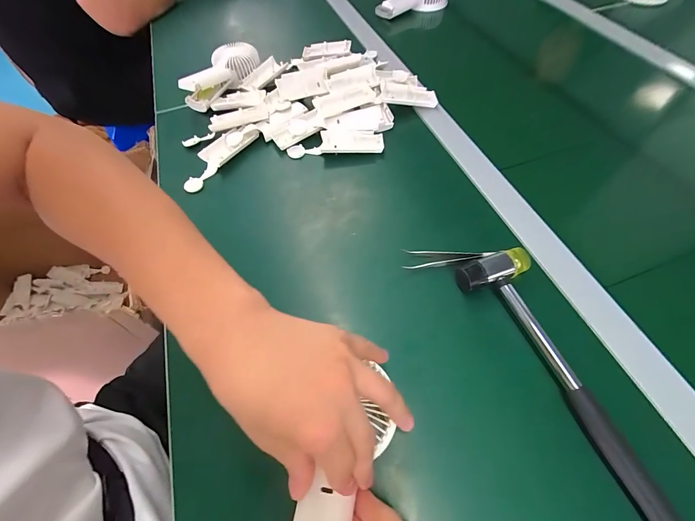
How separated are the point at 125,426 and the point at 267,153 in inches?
14.84

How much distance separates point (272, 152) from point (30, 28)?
0.925 m

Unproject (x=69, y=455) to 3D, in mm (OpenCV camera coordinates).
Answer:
(-220, 154, 246)

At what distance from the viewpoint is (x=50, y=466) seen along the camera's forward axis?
0.732 feet

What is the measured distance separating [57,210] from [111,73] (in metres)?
0.925

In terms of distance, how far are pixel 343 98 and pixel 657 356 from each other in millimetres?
472

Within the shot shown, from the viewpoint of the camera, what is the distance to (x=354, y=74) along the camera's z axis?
1.601 feet

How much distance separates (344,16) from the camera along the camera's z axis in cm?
73.1

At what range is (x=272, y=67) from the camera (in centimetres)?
56.9

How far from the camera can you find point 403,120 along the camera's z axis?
0.480 meters

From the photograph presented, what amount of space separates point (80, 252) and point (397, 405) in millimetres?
1087

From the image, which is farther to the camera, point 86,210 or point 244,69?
point 244,69

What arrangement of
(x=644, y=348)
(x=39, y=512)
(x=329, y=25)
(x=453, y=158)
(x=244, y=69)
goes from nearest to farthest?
(x=39, y=512) → (x=644, y=348) → (x=453, y=158) → (x=244, y=69) → (x=329, y=25)

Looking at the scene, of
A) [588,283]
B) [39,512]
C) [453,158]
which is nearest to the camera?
[39,512]

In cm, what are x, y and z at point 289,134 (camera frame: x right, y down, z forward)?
(-8.7, -18.9, 46.7)

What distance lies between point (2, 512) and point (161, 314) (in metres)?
0.139

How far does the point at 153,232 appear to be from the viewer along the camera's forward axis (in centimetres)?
22.4

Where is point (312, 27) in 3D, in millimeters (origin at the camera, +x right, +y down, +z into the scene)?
(-90, -600, 802)

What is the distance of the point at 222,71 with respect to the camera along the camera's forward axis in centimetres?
52.8

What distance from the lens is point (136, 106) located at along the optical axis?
0.970 m

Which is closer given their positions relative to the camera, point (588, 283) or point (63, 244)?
point (588, 283)

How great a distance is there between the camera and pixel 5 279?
0.868 m
